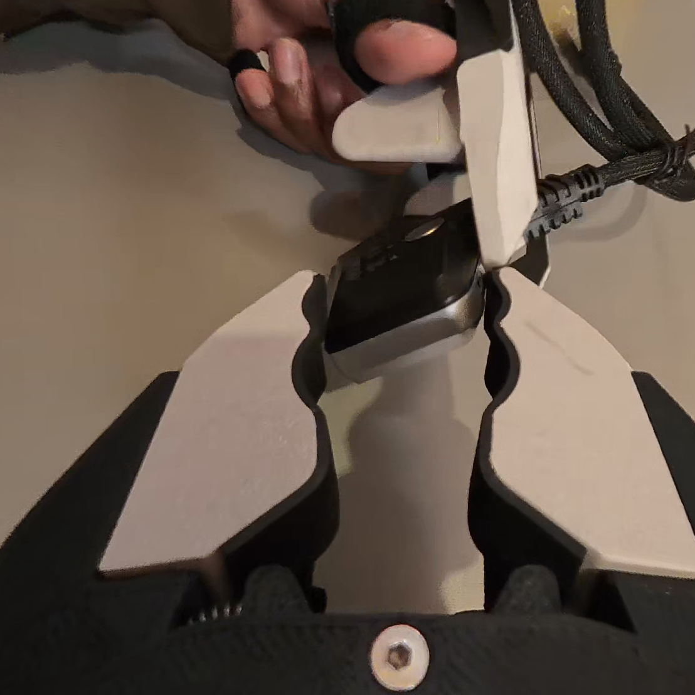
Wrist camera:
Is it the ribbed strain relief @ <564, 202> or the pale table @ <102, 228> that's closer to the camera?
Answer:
ribbed strain relief
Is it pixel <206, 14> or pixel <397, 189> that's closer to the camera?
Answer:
pixel <206, 14>
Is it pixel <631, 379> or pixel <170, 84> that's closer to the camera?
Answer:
pixel <631, 379>
